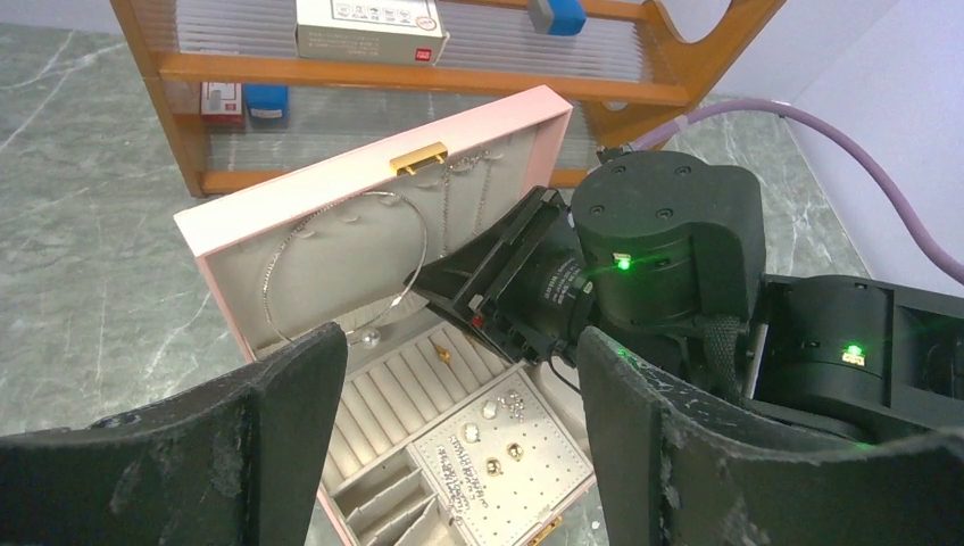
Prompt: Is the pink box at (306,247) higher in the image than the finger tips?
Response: Yes.

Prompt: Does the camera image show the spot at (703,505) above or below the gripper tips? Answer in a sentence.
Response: The spot at (703,505) appears below the gripper tips in the camera image.

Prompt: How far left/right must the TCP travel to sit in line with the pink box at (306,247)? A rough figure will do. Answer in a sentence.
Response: The lateral shift required before the jaws line up with the pink box at (306,247) is 9 cm to the left.

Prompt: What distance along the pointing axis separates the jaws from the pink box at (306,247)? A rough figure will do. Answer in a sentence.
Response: The pink box at (306,247) lies ahead of the gripper tips, along the gripper axis, by 10 cm.

